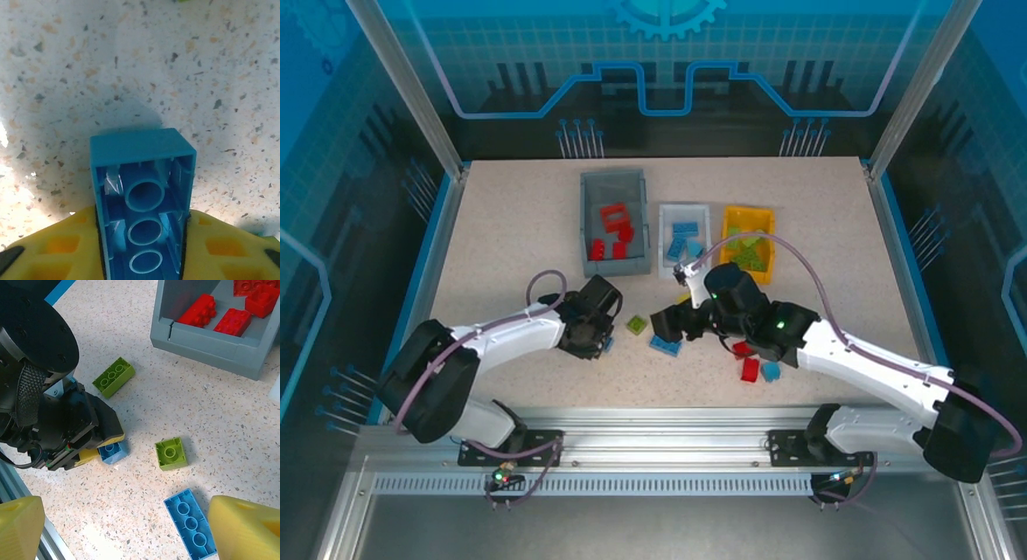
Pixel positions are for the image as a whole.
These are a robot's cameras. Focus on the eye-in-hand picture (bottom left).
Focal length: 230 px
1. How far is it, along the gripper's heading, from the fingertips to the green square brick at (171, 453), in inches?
6.5 inches
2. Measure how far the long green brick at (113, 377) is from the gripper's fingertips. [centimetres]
28.2 centimetres
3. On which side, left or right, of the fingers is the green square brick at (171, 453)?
right
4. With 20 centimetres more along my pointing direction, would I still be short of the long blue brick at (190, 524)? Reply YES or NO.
NO
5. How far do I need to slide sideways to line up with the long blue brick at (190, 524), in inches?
2.7 inches right
